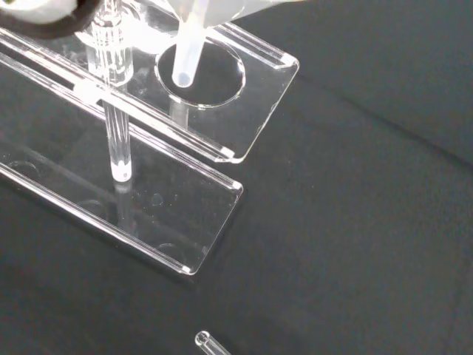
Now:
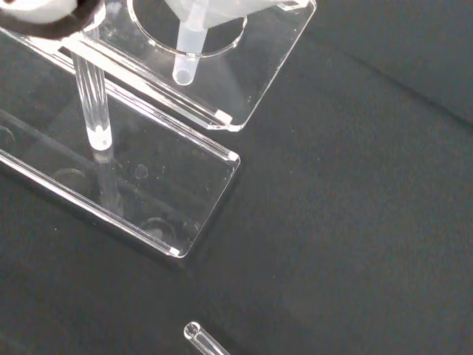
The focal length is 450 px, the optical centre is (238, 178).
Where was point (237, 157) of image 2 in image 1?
[240, 186]
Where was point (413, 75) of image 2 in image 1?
[397, 111]
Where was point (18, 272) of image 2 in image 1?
[50, 288]
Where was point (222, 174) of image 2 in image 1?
[227, 201]
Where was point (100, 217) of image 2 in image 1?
[121, 240]
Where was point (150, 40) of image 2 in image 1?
[171, 95]
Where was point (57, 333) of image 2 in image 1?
[84, 342]
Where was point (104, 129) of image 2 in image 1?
[126, 163]
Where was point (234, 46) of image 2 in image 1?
[236, 98]
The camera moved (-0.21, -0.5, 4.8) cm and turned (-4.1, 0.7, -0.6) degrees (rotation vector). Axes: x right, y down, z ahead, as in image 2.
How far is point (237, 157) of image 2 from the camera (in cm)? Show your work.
Same point in image 1: (240, 186)
Lens distortion: small
Without the rotation = (240, 186) rotated by (4.1, -0.7, 0.6) degrees = (235, 154)
Disparity in y = 154 − 157 = -3 px, too small to triangulate
Depth ≈ 36.9 cm
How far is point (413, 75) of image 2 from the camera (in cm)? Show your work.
Same point in image 1: (397, 111)
Lens distortion: small
Without the rotation = (397, 111) rotated by (4.1, -0.7, 0.6) degrees = (394, 80)
Disparity in x = 394 − 413 = -19 px
Pixels from centre = 394 − 238 = 156 px
Depth = (focal length × move right − pixels from centre × move ahead) / disparity = (450 × (-0.21) − 156 × 4.8) / (-19) = (-94.5 − 748.8) / (-19) = -843.3 / (-19) = 44.4 cm
